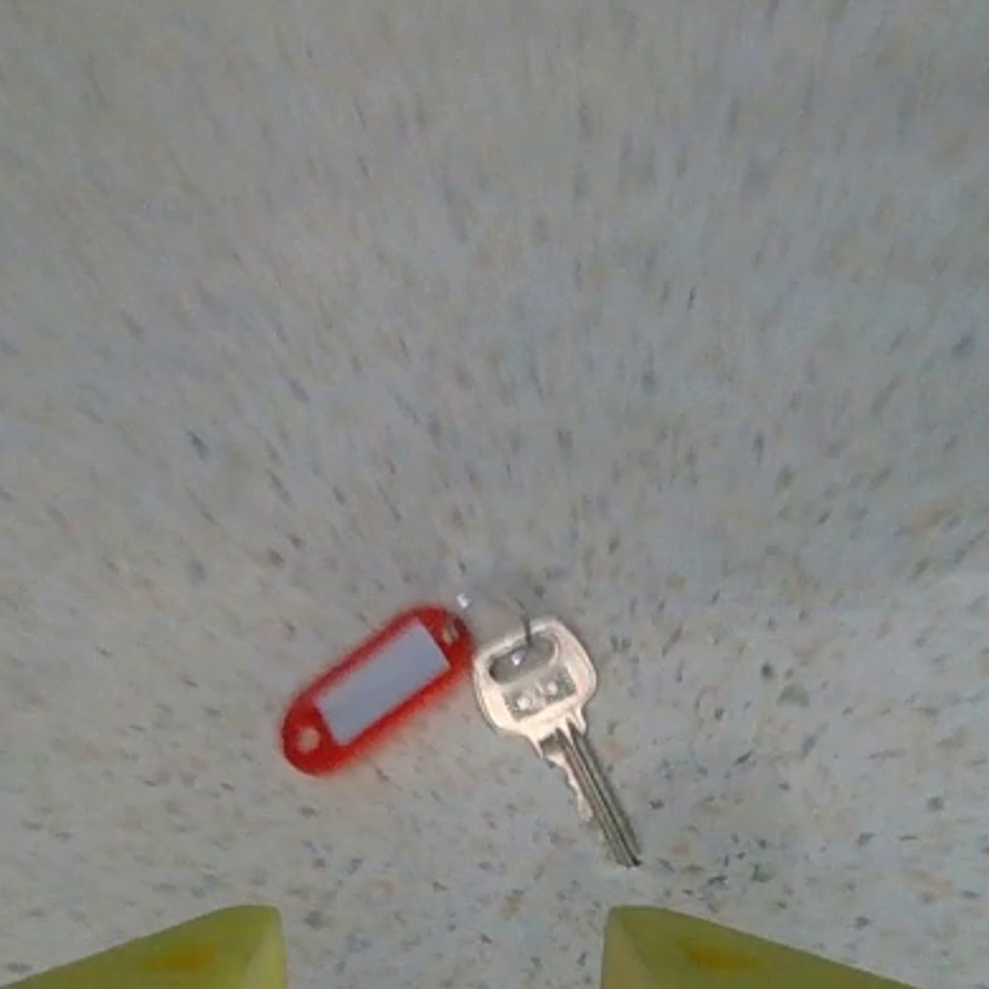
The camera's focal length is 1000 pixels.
If the wrist camera were aimed at the red oblong tag at (374, 688), which way should it pan to aim at the keys at (549, 713), left or right? Return JSON.
Answer:
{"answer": "right"}
In standard image pixel coordinates, would the check x(the keys at (549, 713)) < x(the red oblong tag at (374, 688)) pass? Return JSON.
Answer:
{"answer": "no"}
